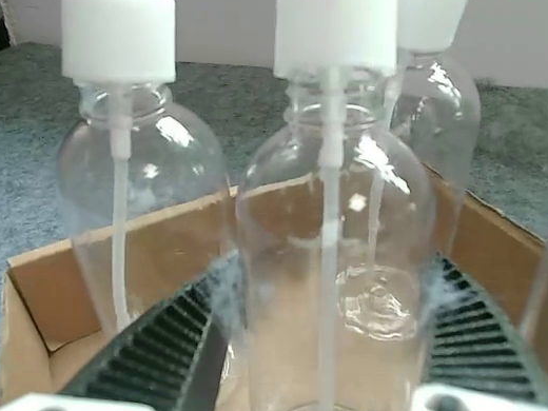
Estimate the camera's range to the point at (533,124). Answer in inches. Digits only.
11.2

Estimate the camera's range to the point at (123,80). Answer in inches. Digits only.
3.8

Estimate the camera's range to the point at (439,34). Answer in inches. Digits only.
4.5

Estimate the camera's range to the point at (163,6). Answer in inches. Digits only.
3.8

